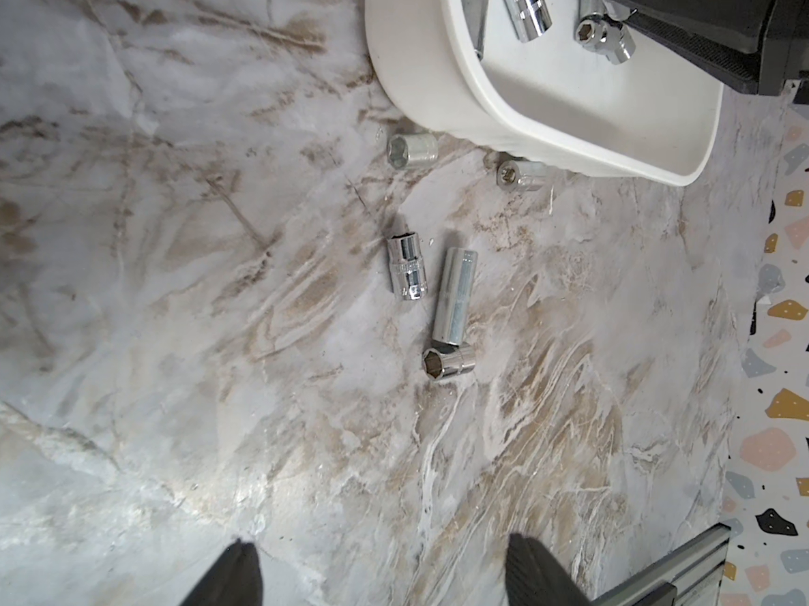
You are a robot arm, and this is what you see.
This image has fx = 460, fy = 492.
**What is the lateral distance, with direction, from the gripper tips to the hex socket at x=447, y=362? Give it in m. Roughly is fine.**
0.03 metres to the right

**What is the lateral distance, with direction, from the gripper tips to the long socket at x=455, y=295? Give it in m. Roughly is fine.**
0.04 metres to the right

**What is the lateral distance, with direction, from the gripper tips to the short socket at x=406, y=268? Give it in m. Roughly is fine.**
0.01 metres to the right

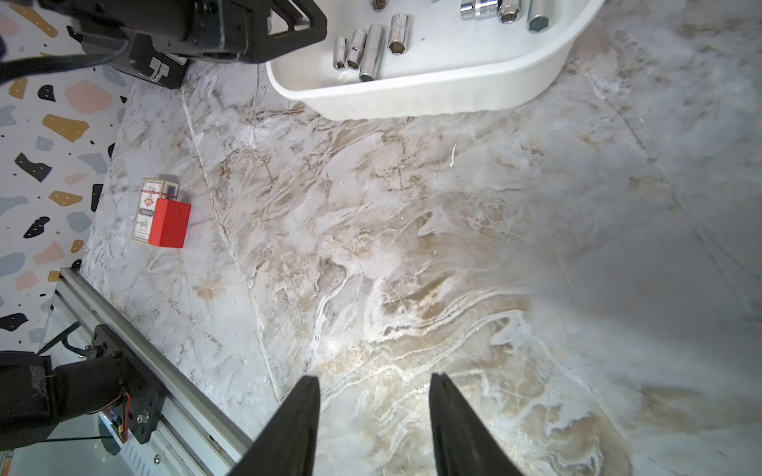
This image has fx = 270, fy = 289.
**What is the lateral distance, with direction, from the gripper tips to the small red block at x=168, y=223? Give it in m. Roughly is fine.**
0.28 metres to the left

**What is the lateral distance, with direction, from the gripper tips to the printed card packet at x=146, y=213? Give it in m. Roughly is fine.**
0.33 metres to the left

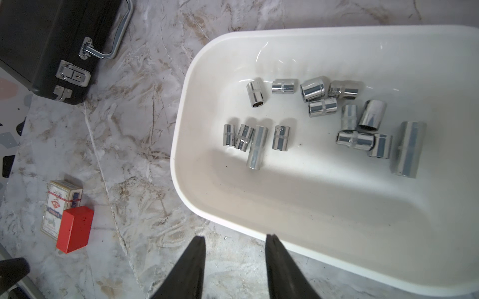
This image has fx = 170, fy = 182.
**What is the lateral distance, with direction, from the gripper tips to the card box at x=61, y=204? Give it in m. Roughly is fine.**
0.31 metres to the left

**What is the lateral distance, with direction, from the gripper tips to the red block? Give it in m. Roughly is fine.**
0.26 metres to the left

